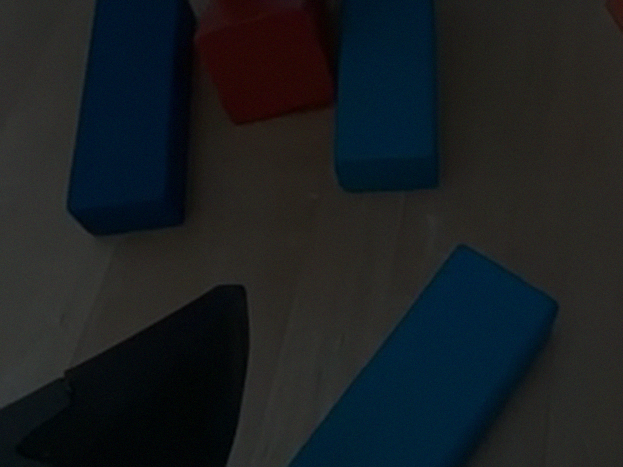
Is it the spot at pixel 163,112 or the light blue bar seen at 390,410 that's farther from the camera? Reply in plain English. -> Looks like the spot at pixel 163,112.
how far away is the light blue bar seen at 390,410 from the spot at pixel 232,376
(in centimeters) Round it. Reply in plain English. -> Roughly 5 cm in a straight line.
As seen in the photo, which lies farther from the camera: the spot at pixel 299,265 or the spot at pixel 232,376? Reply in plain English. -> The more distant is the spot at pixel 299,265.
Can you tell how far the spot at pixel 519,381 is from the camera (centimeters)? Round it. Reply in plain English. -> About 14 cm.
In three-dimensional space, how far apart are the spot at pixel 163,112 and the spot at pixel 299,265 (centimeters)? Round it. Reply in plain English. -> ~5 cm
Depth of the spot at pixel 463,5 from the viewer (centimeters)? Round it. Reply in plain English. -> Roughly 20 cm.
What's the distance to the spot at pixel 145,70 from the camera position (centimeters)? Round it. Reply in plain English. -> Roughly 19 cm.
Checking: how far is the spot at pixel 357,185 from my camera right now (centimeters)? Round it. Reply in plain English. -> 17 cm or so.
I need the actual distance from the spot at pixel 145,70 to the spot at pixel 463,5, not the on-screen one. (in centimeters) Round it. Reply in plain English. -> That's roughly 9 cm.
